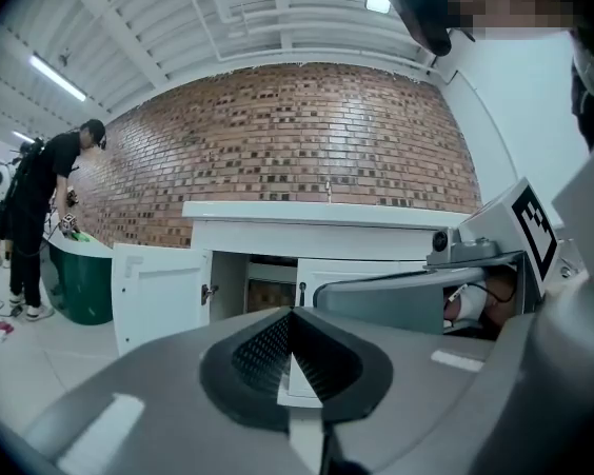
Q: distance between pixel 251,290 and pixel 369,335, in mm? Leave out the unit.
=> 923
Next, the distance between pixel 213,186 and pixel 409,182. Report lengths in mm. Leave out the unit.
=> 1346
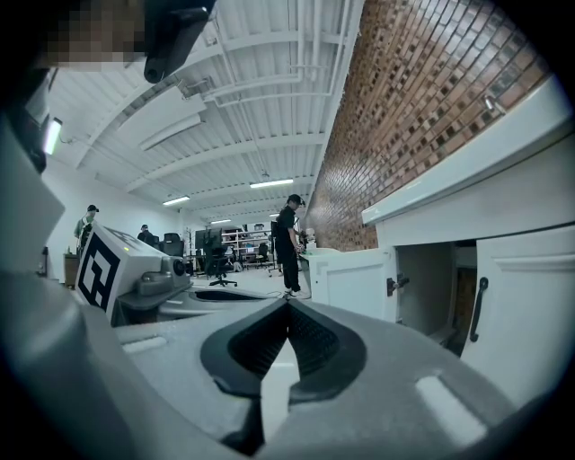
Q: distance between pixel 217,198 and pixel 252,285, in mm? Leave out the unit.
=> 3078
Next, the distance between pixel 221,152 and pixel 252,142. Report lengths in mm. Leave out the unit.
=> 680
